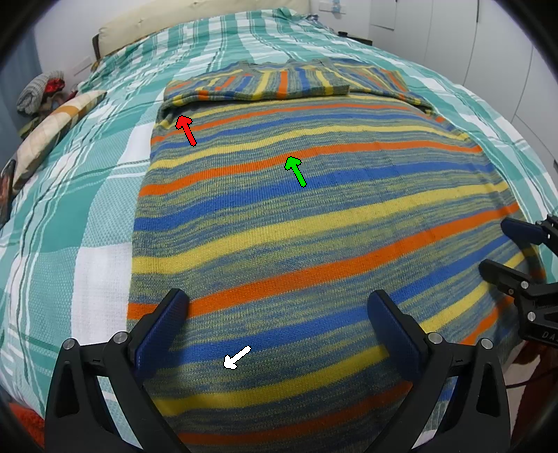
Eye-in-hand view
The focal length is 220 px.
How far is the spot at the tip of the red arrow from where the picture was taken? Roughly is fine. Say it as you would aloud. nineteen centimetres
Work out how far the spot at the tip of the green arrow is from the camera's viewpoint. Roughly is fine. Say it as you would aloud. fourteen centimetres
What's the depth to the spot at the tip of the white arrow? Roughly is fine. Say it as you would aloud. eight centimetres
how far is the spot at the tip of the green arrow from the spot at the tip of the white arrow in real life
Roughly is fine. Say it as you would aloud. thirteen centimetres
